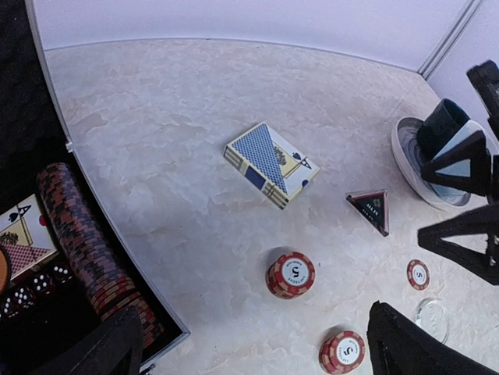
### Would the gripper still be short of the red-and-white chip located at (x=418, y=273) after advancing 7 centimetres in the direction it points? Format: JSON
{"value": true}

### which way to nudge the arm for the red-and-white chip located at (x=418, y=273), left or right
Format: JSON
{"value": "right"}

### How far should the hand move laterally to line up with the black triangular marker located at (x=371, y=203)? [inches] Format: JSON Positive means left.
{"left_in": -6}

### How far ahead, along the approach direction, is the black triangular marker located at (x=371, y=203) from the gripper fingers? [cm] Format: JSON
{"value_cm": 22}

